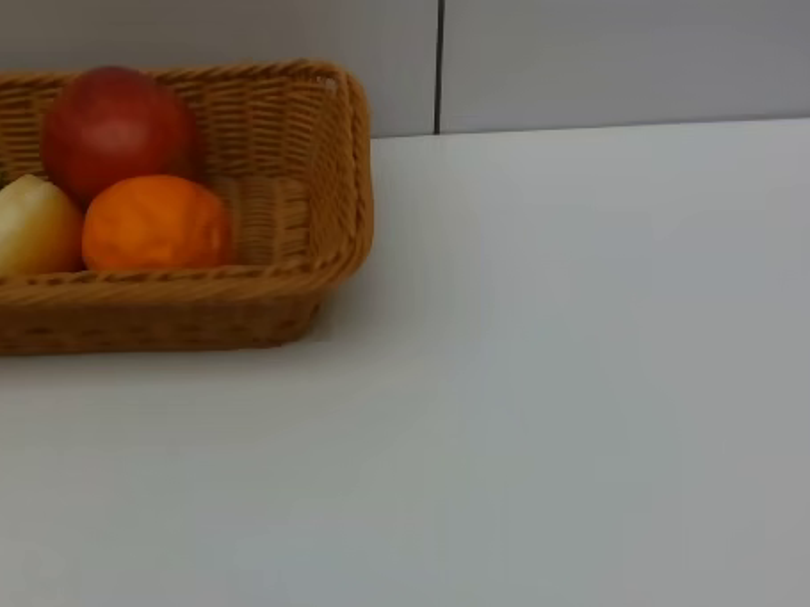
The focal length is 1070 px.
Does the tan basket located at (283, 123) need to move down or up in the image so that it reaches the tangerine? down
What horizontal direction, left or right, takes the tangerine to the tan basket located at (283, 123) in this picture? right
